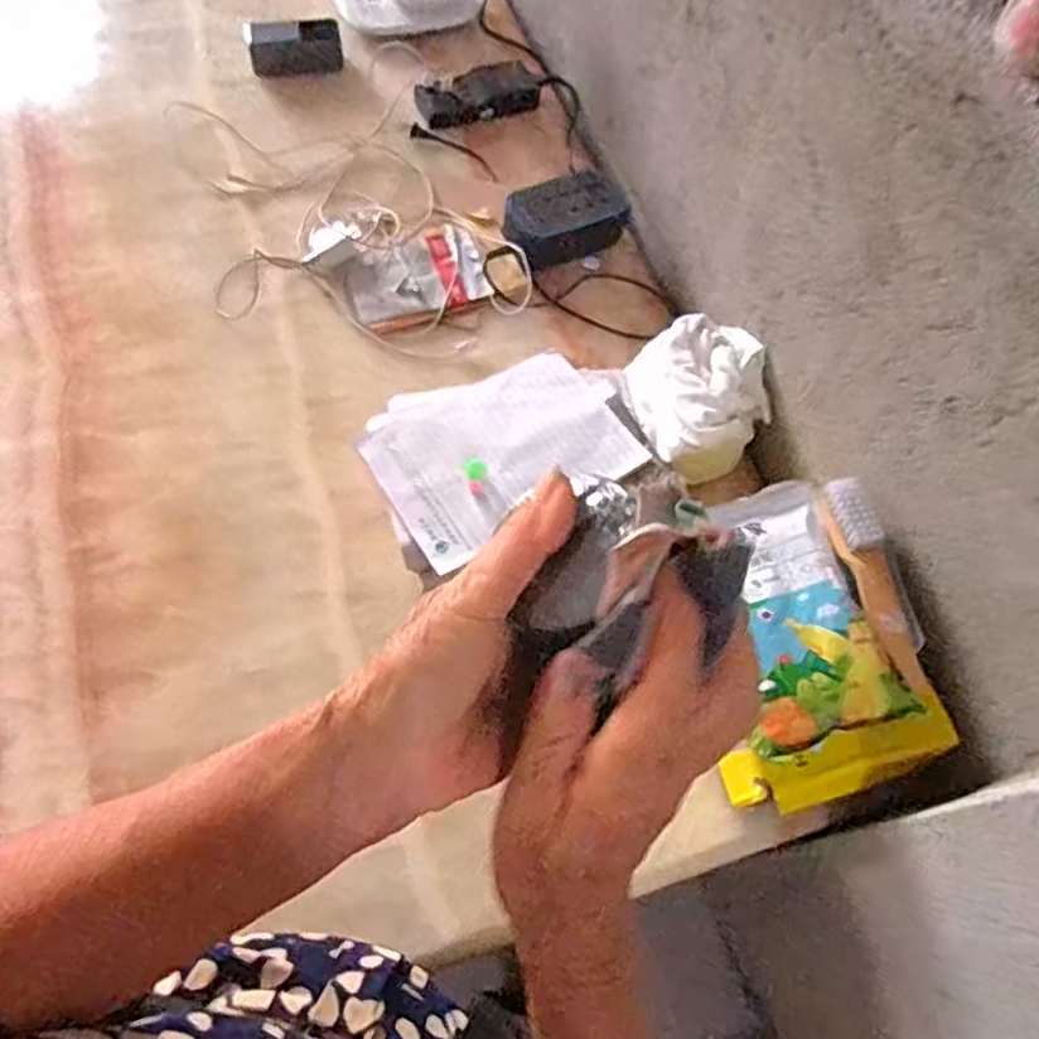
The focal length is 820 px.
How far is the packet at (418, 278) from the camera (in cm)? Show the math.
Endpoints: (347, 298), (485, 250)
Real size ≈ 18.1 cm
Apparent size = √((485 - 347)² + (298 - 250)²) = 146 px
Depth = focal length × real size / apparent size = 820 × 18.1 / 146 = 101.7 cm
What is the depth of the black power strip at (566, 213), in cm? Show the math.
Endpoints: (504, 237), (627, 198)
Real size ≈ 16.1 cm
Apparent size = √((627 - 504)² + (237 - 198)²) = 129 px
Depth = focal length × real size / apparent size = 820 × 16.1 / 129 = 102.3 cm
